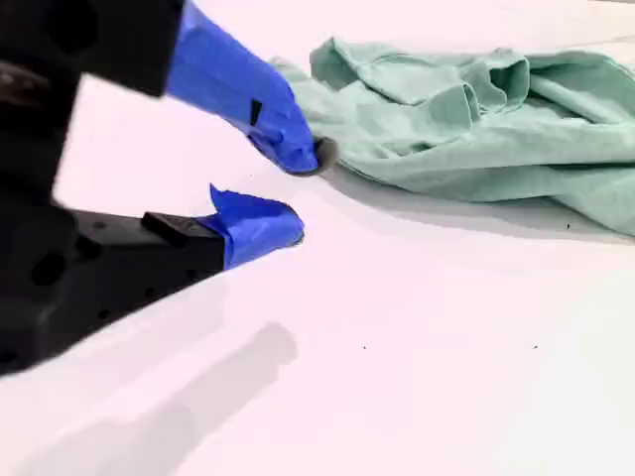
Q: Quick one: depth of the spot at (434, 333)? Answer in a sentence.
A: The spot at (434, 333) appears at a camera distance of 15.0 centimeters.
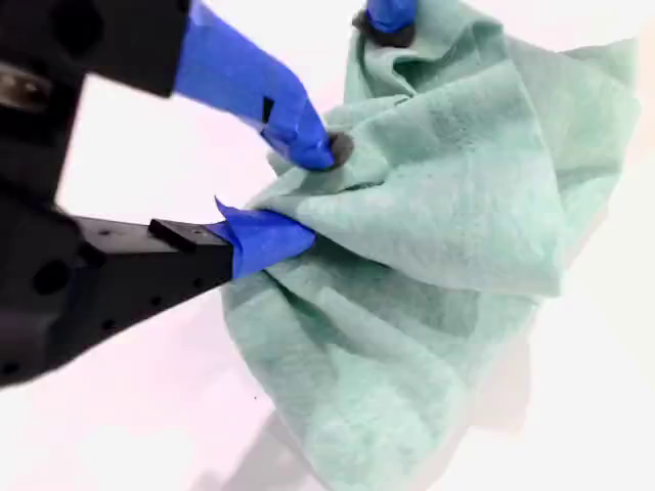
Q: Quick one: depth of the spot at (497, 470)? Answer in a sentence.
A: The spot at (497, 470) appears at a camera distance of 14.6 centimeters.
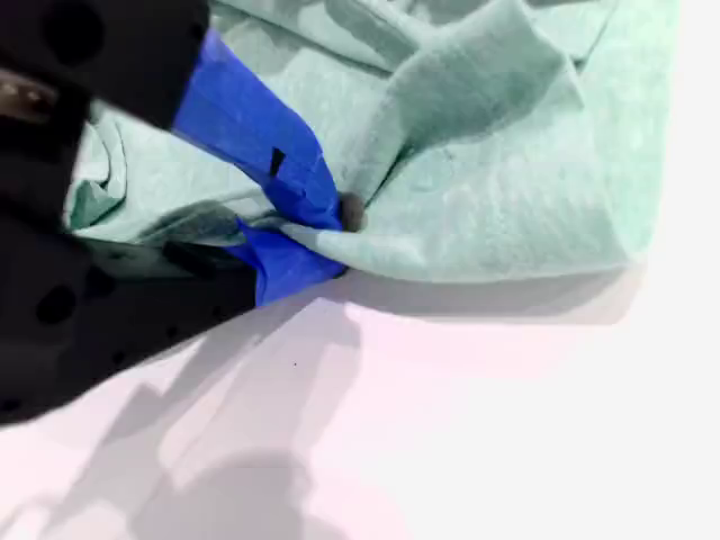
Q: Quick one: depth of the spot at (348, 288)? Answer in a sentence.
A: The spot at (348, 288) appears at a camera distance of 14.8 centimeters.
